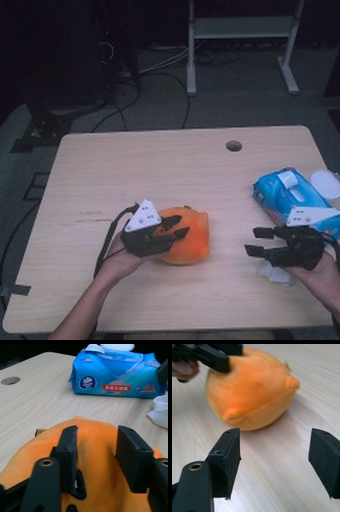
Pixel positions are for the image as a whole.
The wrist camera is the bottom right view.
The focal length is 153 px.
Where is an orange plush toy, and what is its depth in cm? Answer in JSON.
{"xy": [252, 389], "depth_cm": 18.1}
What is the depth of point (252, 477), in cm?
19.4
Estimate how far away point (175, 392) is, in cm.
39.5
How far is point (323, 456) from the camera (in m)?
0.084
